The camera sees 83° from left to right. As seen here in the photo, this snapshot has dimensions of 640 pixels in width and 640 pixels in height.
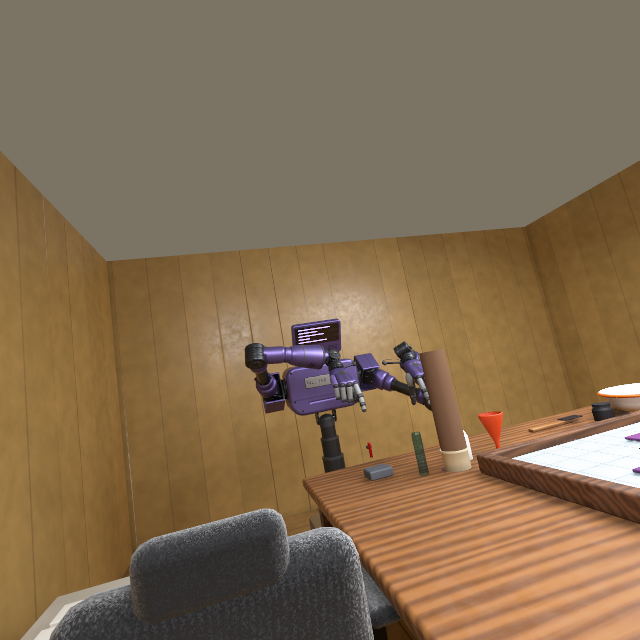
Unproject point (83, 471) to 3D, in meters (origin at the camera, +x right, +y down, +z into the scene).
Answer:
(-1.616, 1.035, 2.454)

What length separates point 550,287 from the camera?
184.90 inches

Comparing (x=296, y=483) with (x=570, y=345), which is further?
(x=570, y=345)

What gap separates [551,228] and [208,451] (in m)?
4.834

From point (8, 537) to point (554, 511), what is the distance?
7.252 ft

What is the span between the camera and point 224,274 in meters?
3.877

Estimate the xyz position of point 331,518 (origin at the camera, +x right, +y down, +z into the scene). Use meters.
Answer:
(0.044, 0.761, 1.377)

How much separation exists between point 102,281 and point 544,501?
3.711 metres

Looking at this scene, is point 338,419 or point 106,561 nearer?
point 106,561

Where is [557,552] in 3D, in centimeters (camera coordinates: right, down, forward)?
(58.2, 57.0, 88.0)

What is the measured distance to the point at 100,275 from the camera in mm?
3379

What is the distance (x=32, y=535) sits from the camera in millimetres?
1791

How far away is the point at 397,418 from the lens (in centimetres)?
400.0

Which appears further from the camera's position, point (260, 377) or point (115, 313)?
point (115, 313)

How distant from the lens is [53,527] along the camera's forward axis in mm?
1989

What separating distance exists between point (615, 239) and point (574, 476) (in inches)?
152.37

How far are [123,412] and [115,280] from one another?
4.283 ft

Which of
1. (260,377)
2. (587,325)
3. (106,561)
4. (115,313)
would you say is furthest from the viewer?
(587,325)

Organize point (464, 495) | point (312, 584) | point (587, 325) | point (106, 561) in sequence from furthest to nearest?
point (587, 325), point (106, 561), point (464, 495), point (312, 584)

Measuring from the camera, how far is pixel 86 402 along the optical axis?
8.732ft

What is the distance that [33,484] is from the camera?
1859 mm

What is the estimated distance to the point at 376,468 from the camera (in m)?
1.744

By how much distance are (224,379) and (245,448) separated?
2.354ft
